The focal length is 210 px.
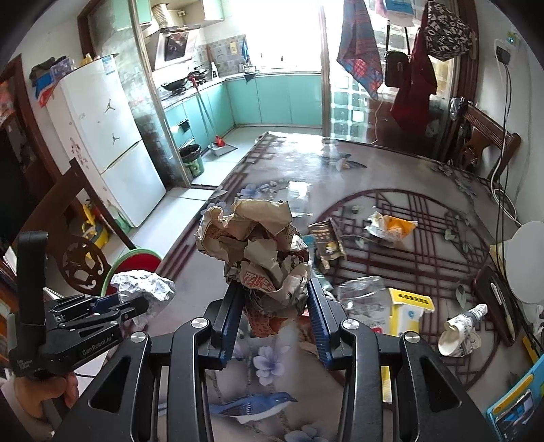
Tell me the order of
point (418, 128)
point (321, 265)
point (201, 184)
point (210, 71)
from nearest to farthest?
1. point (321, 265)
2. point (418, 128)
3. point (201, 184)
4. point (210, 71)

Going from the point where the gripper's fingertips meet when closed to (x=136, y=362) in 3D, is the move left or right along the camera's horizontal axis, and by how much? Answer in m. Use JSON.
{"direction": "left", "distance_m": 0.047}

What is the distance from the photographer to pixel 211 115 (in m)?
2.172

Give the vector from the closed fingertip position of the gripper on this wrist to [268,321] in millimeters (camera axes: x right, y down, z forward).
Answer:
(-3, 15, -20)

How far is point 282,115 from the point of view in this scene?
239.9cm

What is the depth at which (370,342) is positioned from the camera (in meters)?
0.064

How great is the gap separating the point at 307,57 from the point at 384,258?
282.3 cm

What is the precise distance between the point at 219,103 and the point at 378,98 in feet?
6.856

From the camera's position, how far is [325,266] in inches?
11.42

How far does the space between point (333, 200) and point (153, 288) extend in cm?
34.8

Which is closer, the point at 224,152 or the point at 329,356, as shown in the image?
the point at 329,356

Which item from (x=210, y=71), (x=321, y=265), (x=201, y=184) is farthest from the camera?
(x=210, y=71)

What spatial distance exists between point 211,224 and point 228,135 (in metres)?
2.769

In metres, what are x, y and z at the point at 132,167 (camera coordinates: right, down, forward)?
(-1.136, -0.503, 1.376)

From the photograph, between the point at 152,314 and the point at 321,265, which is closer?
the point at 152,314

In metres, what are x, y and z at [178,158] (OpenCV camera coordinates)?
(-0.817, -0.613, 1.617)

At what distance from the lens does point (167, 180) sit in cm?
185.8

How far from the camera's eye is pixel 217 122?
2305 millimetres

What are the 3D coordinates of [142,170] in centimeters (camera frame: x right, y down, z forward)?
(-110.1, -49.7, 147.7)

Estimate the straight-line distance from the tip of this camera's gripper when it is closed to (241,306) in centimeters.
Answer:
3.1

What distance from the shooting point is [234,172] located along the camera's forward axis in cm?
50.8

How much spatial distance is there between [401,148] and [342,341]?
3.782ft

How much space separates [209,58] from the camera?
2.341 meters

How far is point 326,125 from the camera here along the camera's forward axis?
1.033m

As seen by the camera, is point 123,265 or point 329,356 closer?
point 329,356

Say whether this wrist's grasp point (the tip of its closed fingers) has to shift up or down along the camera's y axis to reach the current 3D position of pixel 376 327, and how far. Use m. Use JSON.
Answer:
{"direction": "down", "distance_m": 0.064}

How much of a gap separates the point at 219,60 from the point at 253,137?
157.8cm
